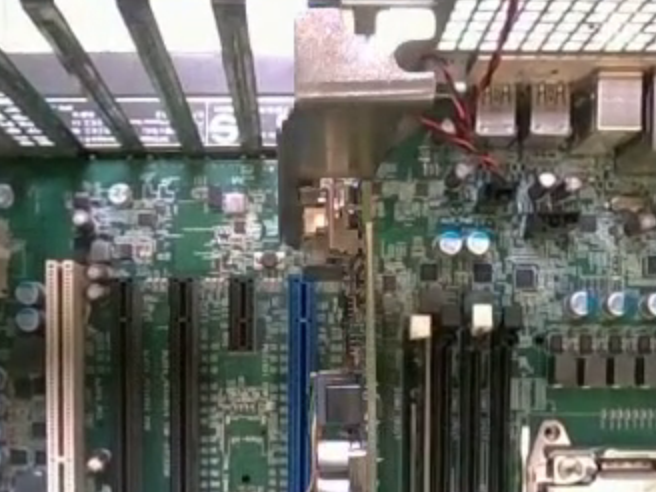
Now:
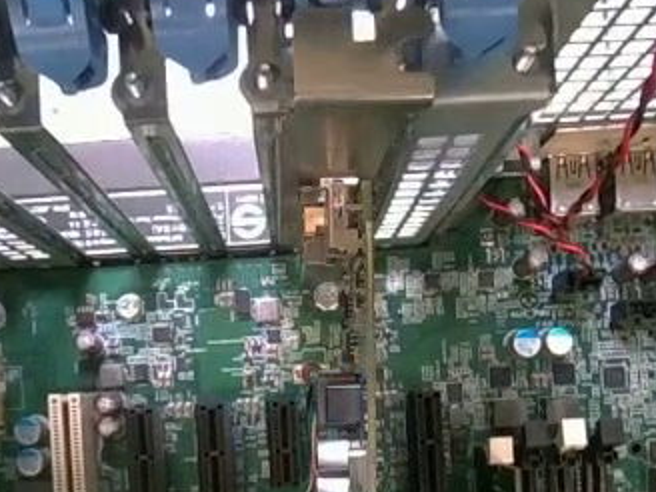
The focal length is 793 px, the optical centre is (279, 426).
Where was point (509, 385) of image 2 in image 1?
[435, 279]
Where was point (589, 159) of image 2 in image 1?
[510, 88]
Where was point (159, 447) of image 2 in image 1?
[137, 313]
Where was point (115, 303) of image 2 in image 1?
[107, 190]
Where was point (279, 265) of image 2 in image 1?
[247, 166]
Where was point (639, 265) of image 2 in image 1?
[547, 181]
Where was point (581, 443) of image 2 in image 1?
[487, 325]
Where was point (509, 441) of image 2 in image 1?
[427, 319]
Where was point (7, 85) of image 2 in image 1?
out of view
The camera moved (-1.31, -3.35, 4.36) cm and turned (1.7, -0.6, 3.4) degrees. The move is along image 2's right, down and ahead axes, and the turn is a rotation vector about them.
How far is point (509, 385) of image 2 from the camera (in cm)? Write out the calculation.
Same point in image 1: (435, 279)
Lens distortion: small
Without the rotation = (435, 279) rotated by (-1.7, 0.6, -3.4) degrees = (435, 294)
Shift in y = 294 − 385 = -91 px
Pixels from centre = 294 − 426 = -132 px
Depth = (focal length × move down − pixels from centre × move ahead) ÷ shift = (793 × (-3.35) − (-132) × 4.36) ÷ (-91) = (-2656.55 − (-575.52)) ÷ (-91) = -2081.03 ÷ (-91) = 22.9 cm
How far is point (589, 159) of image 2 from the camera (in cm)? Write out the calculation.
Same point in image 1: (510, 88)
Lens distortion: small
Without the rotation = (510, 88) rotated by (-1.7, 0.6, -3.4) degrees = (497, 101)
Shift in x = 497 − 589 = -92 px
Pixels from centre = 497 − 279 = 218 px
Depth = (focal length × move right − pixels from centre × move ahead) ÷ shift = (793 × (-1.31) − 218 × 4.36) ÷ (-92) = (-1038.83 − 950.48) ÷ (-92) = -1989.31 ÷ (-92) = 21.6 cm
